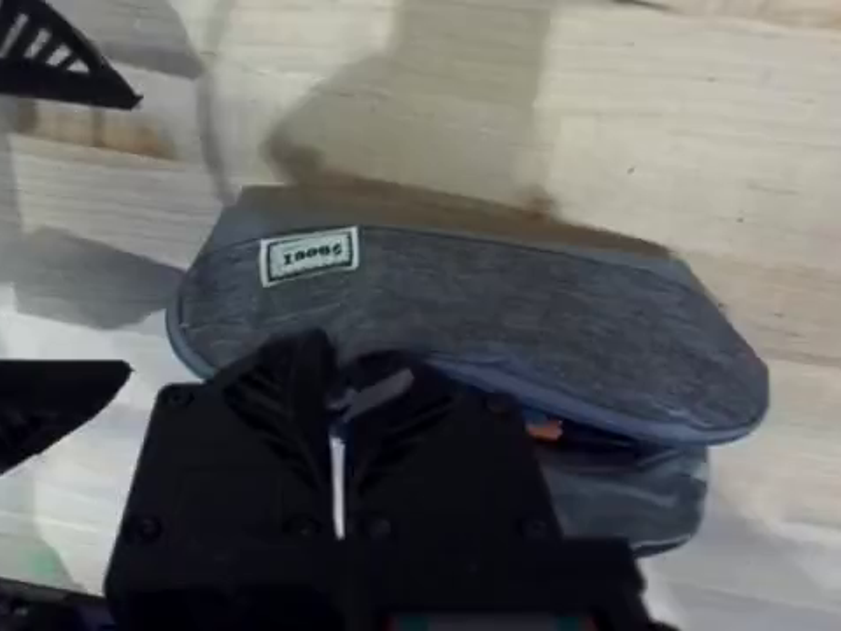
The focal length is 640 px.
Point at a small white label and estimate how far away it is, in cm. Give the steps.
Position in the image: (312, 253)
Edges: (260, 263), (357, 247)
Size in the image = √((357 − 260)² + (263 − 247)²) = 98 px
True size ≈ 3.5 cm
Distance from the camera = focal length × true size ÷ size in the image = 640 × 3.5 ÷ 98 = 22.9 cm
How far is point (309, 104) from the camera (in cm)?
27.2
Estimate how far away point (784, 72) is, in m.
0.25
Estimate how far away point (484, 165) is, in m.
0.28
